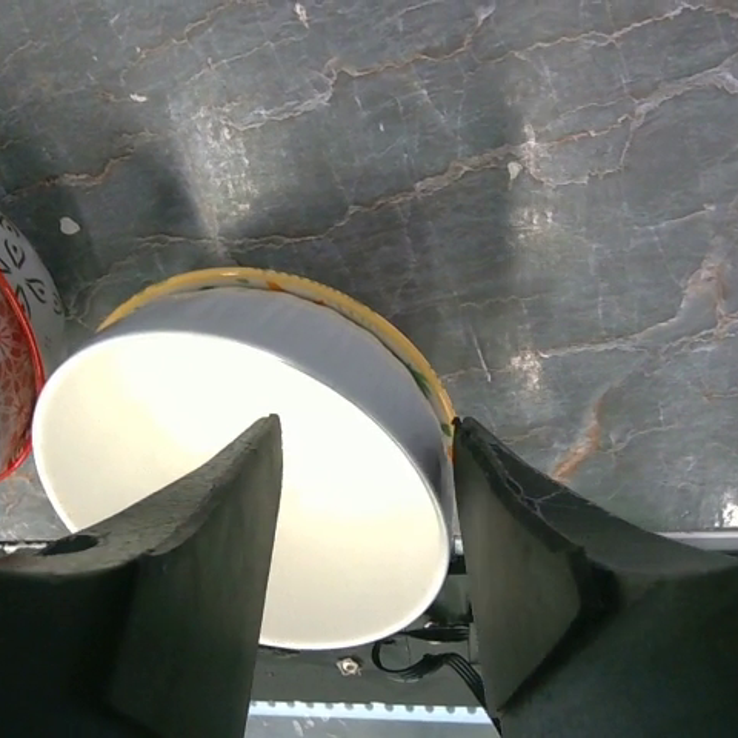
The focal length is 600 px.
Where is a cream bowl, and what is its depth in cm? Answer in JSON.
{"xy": [166, 385], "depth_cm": 17.2}
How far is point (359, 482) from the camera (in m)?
0.17
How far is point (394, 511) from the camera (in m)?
0.16
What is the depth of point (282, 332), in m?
0.13
